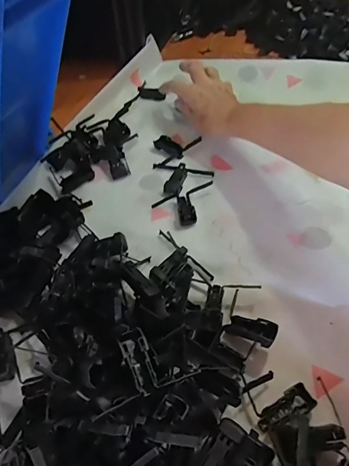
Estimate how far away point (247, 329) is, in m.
0.323
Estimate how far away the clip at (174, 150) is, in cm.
52.5
